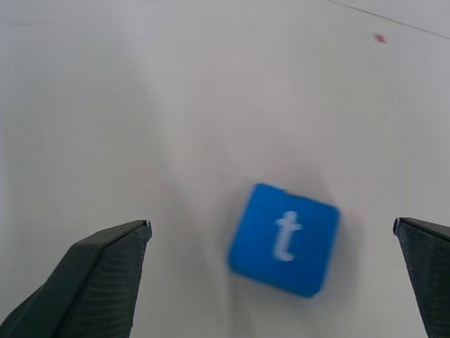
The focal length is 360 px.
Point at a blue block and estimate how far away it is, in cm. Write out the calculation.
Position in the image: (286, 230)
Endpoints: (239, 225), (329, 255)
Size in the image = sqrt((329 - 239)^2 + (255 - 225)^2) = 95 px
Physical size: about 3.2 cm
Depth = focal length * physical size / size in the image = 360 * 3.2 / 95 = 12.1 cm
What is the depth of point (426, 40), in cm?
18.5
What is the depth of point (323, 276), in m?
0.11
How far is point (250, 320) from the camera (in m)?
0.12
